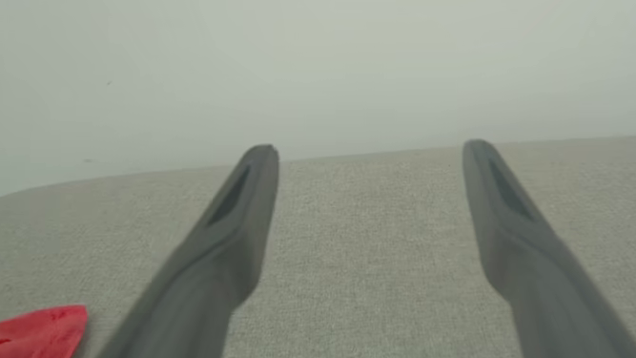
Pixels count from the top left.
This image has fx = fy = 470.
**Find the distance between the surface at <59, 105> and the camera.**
67.7 centimeters

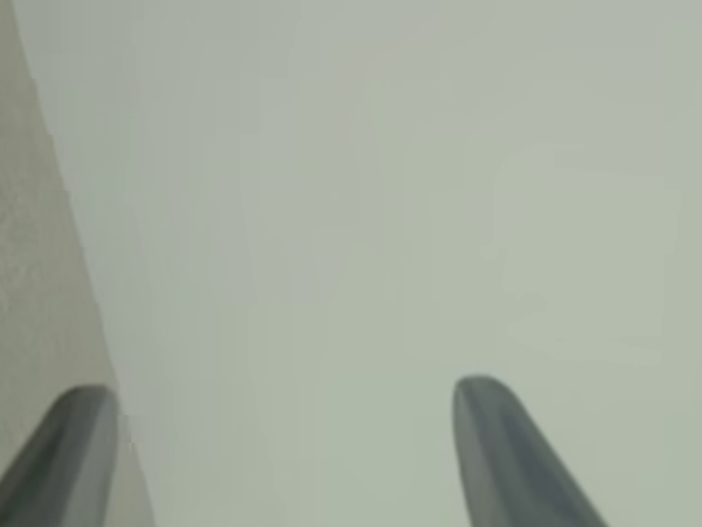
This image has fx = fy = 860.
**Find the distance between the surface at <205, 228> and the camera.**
65.7 centimeters

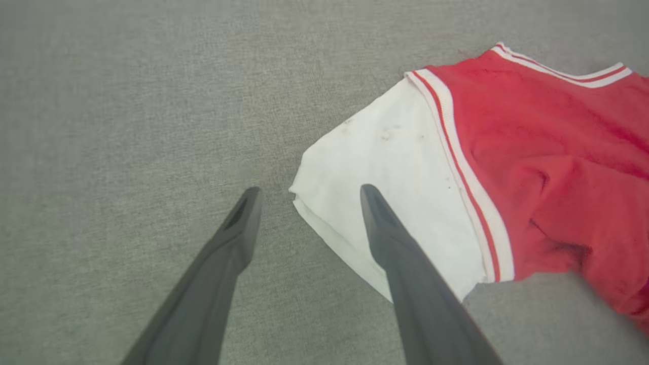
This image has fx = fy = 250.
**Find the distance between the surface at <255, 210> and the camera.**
9.0 centimeters

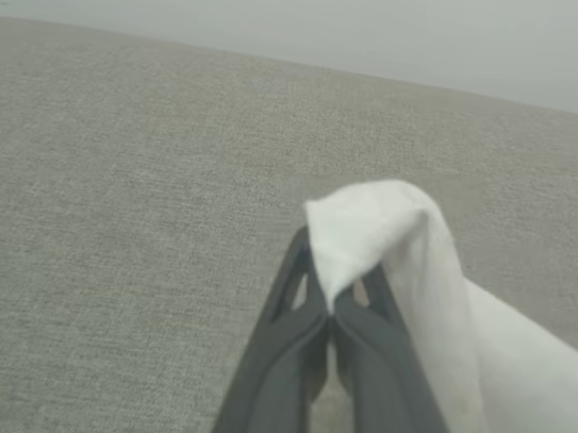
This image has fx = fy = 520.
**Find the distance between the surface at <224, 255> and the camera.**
23.6 centimeters

